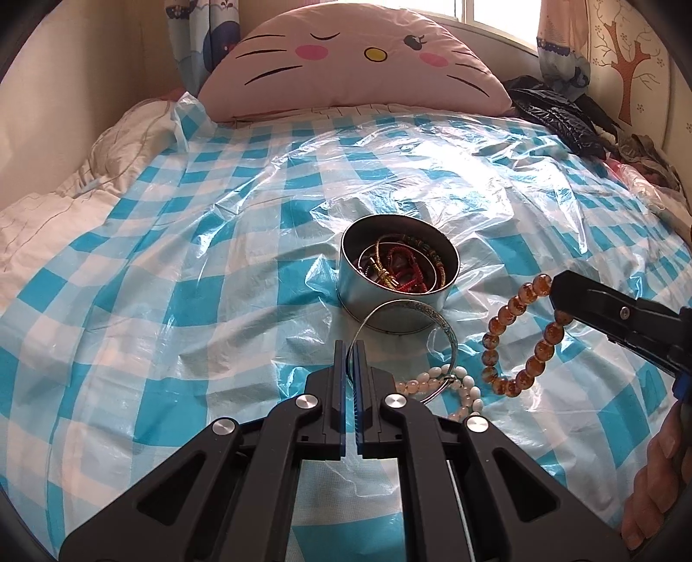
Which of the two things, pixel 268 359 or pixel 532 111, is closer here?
pixel 268 359

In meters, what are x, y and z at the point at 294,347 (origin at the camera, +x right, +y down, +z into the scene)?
(-0.035, 0.047, 0.182)

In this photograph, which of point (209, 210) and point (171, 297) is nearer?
point (171, 297)

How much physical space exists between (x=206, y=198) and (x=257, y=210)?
0.124m

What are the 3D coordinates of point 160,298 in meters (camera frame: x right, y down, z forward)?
(-0.174, 0.016, 0.210)

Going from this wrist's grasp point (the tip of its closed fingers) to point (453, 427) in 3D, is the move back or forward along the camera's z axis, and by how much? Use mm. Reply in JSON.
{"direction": "back", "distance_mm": 61}

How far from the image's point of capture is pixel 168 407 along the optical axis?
142 millimetres

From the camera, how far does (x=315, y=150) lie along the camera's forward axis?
0.503 metres

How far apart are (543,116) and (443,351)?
1.004 metres

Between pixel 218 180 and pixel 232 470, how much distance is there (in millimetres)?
468

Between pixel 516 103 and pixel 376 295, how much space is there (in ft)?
3.453

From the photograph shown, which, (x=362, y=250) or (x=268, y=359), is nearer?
(x=268, y=359)

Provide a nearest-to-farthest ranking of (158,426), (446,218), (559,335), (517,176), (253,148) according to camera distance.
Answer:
(559,335) < (158,426) < (446,218) < (517,176) < (253,148)

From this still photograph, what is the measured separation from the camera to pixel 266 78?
0.593m

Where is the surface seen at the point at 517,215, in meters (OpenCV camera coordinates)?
(0.219, -0.083, 0.277)

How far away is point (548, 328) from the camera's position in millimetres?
98

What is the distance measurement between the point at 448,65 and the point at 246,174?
29.52 inches

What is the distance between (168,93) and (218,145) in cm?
42.5

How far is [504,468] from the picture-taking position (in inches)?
1.90

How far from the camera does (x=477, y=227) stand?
276mm

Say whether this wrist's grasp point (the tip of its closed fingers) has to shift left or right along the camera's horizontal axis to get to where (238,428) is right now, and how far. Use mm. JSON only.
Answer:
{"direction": "left", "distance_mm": 30}

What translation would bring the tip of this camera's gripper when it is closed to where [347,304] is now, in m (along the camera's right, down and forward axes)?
(0.004, -0.016, 0.079)

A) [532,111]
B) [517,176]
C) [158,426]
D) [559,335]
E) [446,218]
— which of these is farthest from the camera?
[532,111]

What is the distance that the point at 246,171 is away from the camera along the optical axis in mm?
439

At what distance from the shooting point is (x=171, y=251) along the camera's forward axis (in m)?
0.246

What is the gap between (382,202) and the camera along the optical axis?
315 mm

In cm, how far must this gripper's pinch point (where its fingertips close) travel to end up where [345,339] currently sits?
6.2
